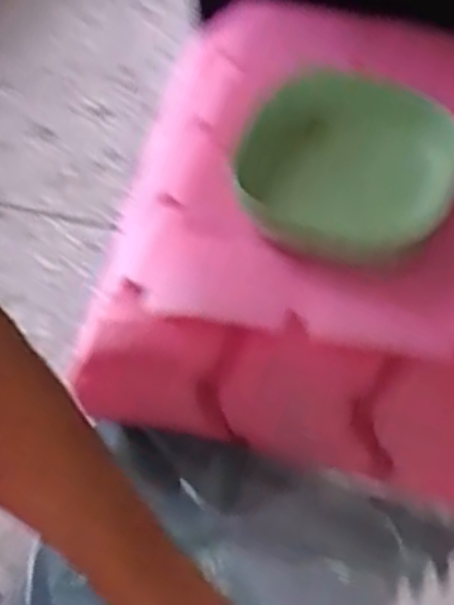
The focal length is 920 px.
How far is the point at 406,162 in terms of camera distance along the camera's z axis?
61.4 cm

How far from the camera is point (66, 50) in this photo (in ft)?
6.32

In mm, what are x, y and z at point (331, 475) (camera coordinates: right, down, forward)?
(72, 119, 623)

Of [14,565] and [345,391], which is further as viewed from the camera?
[14,565]

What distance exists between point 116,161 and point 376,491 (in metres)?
1.31

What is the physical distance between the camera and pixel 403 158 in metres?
0.61

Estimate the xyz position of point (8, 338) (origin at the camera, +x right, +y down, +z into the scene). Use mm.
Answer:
(-101, 18, 441)

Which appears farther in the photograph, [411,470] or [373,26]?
[373,26]

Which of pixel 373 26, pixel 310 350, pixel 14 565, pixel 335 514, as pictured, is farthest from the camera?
pixel 14 565

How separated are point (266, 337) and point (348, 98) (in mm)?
184

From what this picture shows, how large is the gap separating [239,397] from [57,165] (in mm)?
1331

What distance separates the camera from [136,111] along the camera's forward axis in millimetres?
1894

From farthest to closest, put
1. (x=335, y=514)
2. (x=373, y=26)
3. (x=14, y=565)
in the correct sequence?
1. (x=14, y=565)
2. (x=373, y=26)
3. (x=335, y=514)

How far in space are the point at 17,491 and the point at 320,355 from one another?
8.07 inches

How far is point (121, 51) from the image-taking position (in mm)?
1867

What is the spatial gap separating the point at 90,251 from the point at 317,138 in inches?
44.62

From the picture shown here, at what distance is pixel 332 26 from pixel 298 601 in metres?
0.44

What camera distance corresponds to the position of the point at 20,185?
1.83 meters

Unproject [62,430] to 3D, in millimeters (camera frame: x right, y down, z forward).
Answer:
(-76, 60, 433)

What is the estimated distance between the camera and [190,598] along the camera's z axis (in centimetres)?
41.5

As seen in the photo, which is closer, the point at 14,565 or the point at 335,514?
the point at 335,514

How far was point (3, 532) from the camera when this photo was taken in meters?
1.35

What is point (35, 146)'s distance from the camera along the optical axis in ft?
6.16
